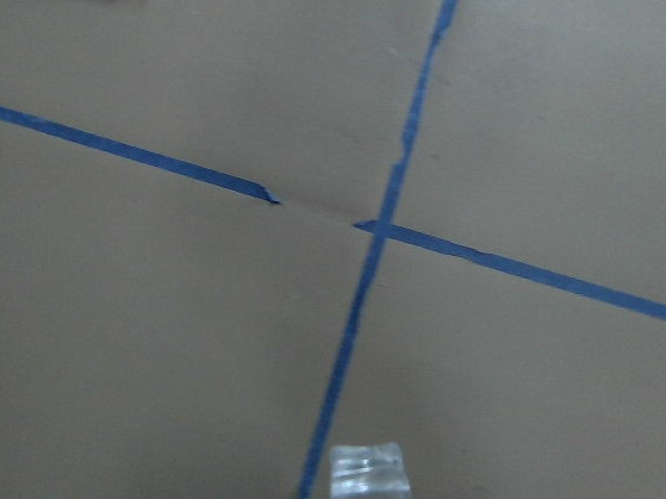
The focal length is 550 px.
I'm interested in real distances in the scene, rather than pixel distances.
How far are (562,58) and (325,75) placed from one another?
0.158 metres

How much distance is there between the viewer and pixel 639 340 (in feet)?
1.223

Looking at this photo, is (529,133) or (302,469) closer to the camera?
(529,133)

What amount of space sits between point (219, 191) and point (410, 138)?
0.138 m

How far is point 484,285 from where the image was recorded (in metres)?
0.379

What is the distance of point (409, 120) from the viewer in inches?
14.81

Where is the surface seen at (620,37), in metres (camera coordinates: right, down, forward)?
(0.188, -0.139, 0.363)

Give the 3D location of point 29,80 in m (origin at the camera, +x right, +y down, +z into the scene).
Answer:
(-0.222, -0.124, 0.396)

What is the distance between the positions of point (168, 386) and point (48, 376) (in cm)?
9.3

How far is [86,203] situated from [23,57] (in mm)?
116

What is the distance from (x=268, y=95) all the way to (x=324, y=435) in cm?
24.3

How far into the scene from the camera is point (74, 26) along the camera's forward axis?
0.391m

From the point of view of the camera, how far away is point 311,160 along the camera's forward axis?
383mm

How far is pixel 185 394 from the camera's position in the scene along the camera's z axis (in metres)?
0.399

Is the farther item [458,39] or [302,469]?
[302,469]

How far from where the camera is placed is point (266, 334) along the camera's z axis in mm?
392

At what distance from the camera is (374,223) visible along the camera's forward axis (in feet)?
1.253

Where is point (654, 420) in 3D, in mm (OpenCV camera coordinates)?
(216, 115, 375)

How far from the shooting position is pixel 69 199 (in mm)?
399

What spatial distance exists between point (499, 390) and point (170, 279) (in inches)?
9.59
